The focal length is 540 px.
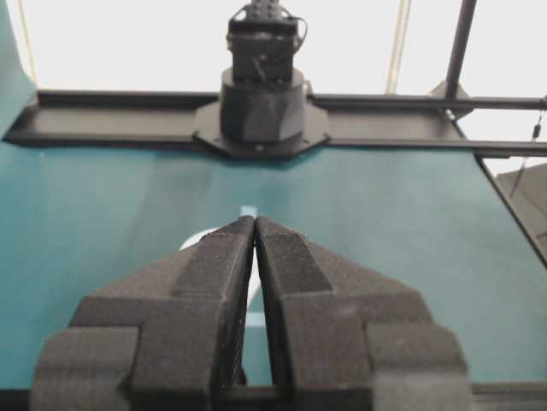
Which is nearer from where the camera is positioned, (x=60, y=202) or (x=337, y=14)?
(x=60, y=202)

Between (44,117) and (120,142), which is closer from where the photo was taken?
(120,142)

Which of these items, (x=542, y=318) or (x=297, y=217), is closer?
(x=542, y=318)

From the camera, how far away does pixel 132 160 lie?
71.8 cm

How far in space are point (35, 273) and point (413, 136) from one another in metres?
0.535

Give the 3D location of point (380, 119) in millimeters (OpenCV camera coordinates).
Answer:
(181, -128, 840)

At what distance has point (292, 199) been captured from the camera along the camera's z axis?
631 mm

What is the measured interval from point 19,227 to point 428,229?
437mm

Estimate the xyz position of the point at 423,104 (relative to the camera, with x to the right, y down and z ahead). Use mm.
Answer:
(260, -158, 881)

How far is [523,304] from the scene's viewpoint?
0.478 meters

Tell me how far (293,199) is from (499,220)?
22.8 centimetres

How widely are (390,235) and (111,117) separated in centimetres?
47.8

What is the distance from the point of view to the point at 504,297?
485 mm

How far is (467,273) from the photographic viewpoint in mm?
515

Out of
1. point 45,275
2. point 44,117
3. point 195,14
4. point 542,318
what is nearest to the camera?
point 542,318

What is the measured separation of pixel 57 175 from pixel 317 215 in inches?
13.07

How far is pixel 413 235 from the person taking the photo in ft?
1.869

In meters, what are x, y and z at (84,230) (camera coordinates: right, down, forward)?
(-0.189, 0.030, 0.574)

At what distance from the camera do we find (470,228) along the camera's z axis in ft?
1.911

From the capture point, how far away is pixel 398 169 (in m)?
0.698

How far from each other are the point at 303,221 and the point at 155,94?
1.330 feet

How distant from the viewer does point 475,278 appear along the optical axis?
508 millimetres

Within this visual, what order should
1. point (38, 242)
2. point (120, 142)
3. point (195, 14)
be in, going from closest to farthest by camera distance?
point (38, 242) → point (120, 142) → point (195, 14)
